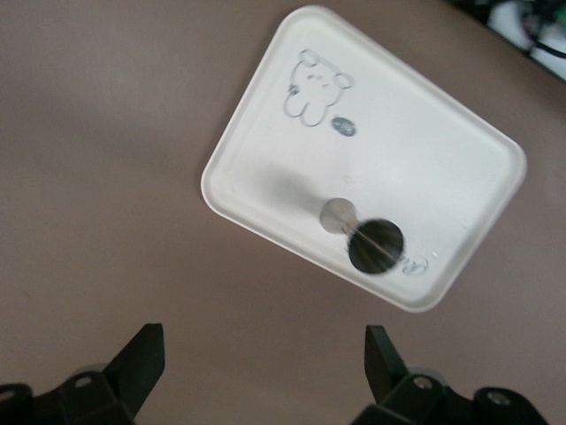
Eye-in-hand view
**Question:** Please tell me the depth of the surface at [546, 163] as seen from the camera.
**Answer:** 15.4 in

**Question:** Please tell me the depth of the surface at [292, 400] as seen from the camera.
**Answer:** 16.9 in

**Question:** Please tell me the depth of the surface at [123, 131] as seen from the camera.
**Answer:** 13.1 in

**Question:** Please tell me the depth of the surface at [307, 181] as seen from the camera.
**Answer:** 14.3 in

